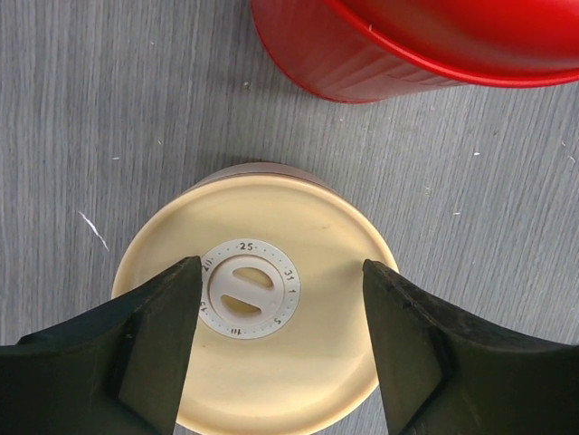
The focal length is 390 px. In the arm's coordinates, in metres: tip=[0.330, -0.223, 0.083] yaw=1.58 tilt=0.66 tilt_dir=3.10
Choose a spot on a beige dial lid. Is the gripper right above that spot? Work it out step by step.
Beige dial lid: pixel (257, 299)
Where the gripper would land: (280, 266)
Error right in the image: about -0.009 m
Error up in the image: about -0.013 m
Image right, in the arm's axes = (cos(yaw), sin(yaw)) = (cos(1.58), sin(1.58)) = (-0.009, 1.000)
Image up, in the arm's axes = (-sin(yaw), cos(yaw)) = (-1.000, -0.009)
Move = error right * image right + error up * image up = -0.009 * (-0.009, 1.000) + (-0.013) * (-1.000, -0.009) = (0.013, -0.009) m
New position = tip + move = (0.330, -0.223) + (0.013, -0.009) = (0.343, -0.232) m
Distance to move = sqrt(0.013^2 + (-0.009)^2) = 0.016 m
Lined up (within 0.02 m)? 0.016 < 0.02, so yes
